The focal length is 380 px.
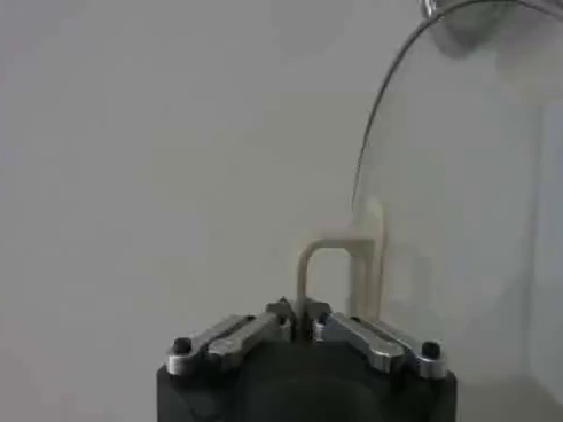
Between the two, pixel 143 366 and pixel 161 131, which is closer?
pixel 161 131

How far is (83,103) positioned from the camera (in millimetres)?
563

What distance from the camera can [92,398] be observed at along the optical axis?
663 mm

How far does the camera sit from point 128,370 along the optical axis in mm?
650

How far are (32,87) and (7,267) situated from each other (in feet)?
0.980

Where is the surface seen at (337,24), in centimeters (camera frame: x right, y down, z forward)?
(7.7, -25.6, 51.9)

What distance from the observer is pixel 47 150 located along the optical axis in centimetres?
57.9

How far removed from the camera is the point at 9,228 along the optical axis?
23.92 inches

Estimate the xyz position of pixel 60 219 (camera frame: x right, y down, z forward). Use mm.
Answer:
(-355, 14, 599)

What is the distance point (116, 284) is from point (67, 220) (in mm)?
130

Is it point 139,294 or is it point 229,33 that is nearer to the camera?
point 229,33

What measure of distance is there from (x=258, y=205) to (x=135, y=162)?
20.0 centimetres

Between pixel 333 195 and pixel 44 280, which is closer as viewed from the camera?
pixel 333 195

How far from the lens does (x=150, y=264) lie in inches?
23.97

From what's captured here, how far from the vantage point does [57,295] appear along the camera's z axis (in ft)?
2.047

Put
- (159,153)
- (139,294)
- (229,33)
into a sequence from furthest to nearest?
(139,294) > (159,153) > (229,33)

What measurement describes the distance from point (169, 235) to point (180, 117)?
18.4 centimetres

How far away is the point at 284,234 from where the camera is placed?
1.907 ft

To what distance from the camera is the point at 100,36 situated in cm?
54.3

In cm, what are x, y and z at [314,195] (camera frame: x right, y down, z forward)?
(4.9, -2.3, 56.7)

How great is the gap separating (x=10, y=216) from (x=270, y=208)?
0.422 m

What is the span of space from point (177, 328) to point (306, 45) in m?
0.484

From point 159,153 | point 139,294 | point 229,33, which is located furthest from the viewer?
point 139,294
